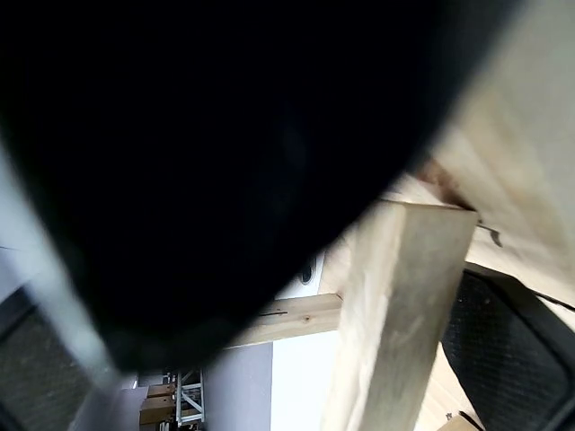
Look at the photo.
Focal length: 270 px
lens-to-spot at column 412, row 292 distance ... 66 mm.
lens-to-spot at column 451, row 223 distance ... 65 mm.
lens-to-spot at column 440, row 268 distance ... 67 mm.
